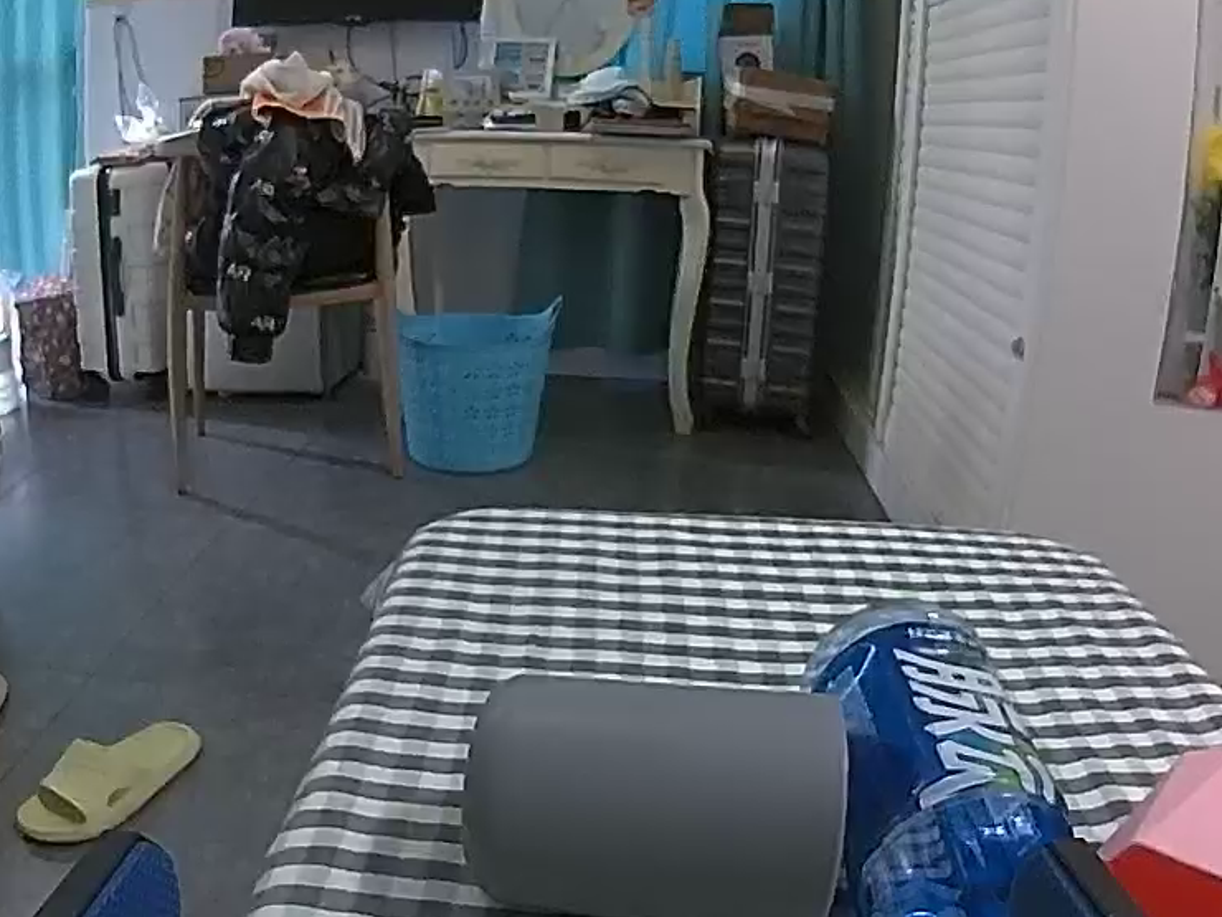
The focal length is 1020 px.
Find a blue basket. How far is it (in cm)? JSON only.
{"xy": [466, 367], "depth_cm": 201.6}
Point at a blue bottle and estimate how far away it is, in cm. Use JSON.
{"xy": [953, 792], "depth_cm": 25.0}
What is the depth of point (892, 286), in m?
2.031
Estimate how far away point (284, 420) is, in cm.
241.6
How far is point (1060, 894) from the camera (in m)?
0.096
